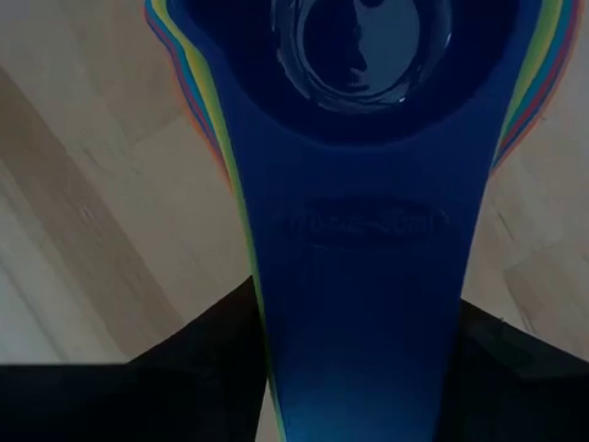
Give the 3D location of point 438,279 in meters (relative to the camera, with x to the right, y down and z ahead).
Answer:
(0.026, 0.011, 0.071)

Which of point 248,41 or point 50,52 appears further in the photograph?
point 50,52

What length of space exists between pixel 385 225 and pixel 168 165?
0.329ft

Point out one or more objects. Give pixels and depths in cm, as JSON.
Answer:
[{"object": "stacked handles", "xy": [363, 295], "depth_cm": 7.3}]

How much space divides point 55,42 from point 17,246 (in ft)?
0.252

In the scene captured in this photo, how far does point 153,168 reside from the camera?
14.5 cm

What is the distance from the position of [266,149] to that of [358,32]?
25 mm

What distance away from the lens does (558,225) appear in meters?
0.133

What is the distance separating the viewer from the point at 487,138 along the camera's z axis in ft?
0.205

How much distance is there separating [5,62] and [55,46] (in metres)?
0.020

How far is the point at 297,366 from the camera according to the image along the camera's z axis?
0.263 feet

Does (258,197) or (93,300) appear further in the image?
(93,300)

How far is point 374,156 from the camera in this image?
0.065 m

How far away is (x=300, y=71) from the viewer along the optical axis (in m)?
0.067

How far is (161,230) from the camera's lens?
0.483 ft

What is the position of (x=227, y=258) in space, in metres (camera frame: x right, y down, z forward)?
(-0.024, 0.014, 0.146)

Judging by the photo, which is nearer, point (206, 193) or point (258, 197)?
point (258, 197)

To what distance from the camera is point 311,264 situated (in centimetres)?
7.2
